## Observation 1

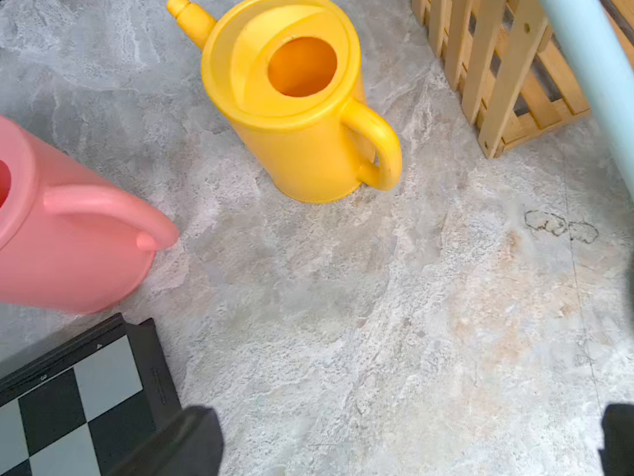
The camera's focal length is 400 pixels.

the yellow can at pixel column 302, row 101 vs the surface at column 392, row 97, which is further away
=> the surface at column 392, row 97
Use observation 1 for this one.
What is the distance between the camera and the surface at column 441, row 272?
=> 29.9 cm
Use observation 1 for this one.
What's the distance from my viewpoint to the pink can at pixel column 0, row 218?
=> 24.8 cm
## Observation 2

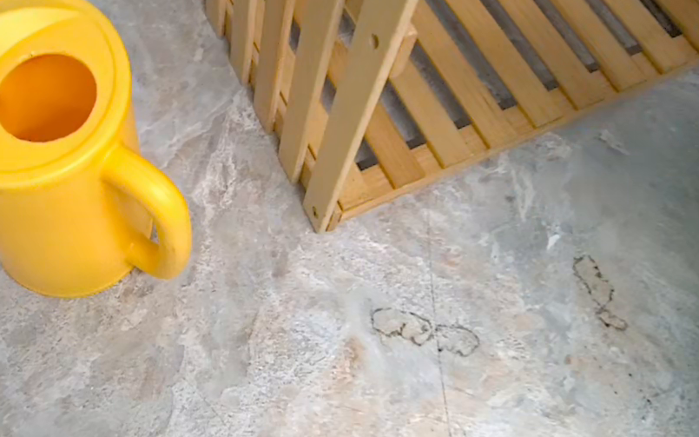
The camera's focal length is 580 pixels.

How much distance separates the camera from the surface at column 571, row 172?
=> 40.4 cm
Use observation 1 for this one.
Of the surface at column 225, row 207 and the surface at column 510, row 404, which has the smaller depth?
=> the surface at column 510, row 404
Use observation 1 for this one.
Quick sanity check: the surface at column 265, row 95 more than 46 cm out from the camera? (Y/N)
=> N
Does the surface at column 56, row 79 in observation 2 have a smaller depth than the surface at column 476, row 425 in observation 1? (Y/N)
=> Y
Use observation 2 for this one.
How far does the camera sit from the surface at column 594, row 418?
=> 33.9 cm
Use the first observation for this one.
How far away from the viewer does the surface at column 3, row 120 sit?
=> 26.3 cm
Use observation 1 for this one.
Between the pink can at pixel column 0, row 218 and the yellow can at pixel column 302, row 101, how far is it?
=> 16.3 cm
